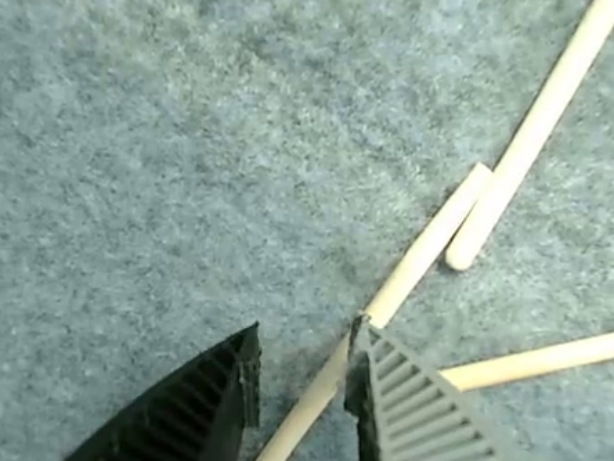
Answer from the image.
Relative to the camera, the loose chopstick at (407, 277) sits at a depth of 6.6 inches.
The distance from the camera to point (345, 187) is 6.7 inches.
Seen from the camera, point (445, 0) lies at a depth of 6.7 inches.
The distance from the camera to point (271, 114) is 6.7 inches.
